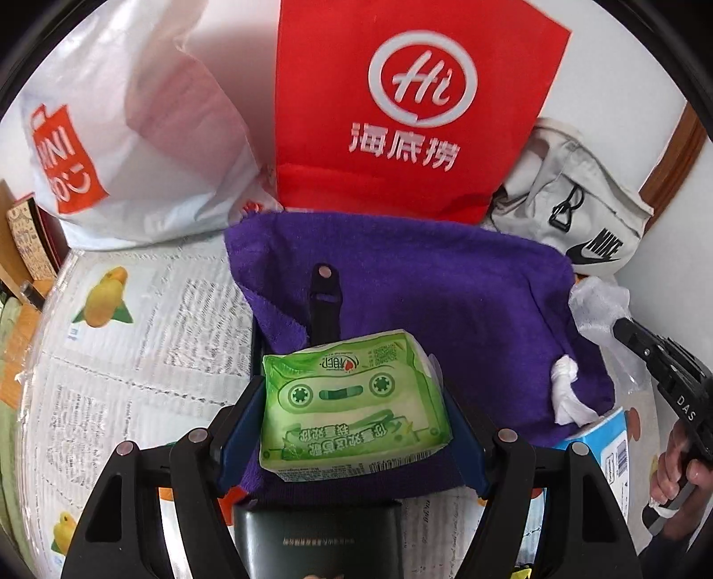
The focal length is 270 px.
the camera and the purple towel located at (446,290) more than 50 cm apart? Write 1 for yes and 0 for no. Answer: 0
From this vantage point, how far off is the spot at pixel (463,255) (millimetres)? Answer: About 259 mm from the camera.
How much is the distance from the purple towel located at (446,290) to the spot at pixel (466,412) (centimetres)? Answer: 17.1 cm or so.
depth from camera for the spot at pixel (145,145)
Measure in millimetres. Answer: 113 mm.
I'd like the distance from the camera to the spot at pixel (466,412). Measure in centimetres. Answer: It's roughly 8.5 cm from the lens.
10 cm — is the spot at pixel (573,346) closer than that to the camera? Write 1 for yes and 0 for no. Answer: 0
